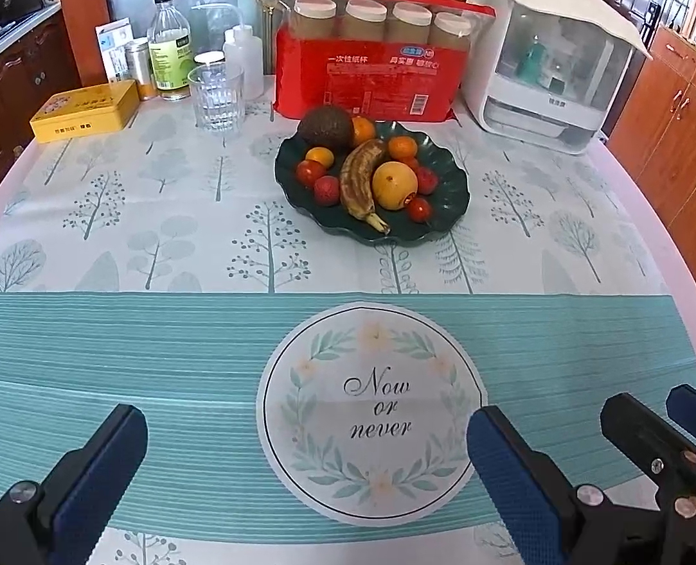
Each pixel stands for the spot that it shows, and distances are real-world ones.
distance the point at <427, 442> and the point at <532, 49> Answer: approximately 57.7 centimeters
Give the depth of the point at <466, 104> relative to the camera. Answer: approximately 67.3 centimeters
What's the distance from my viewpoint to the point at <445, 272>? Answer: approximately 42.1 centimeters
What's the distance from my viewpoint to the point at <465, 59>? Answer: approximately 51.1 centimeters
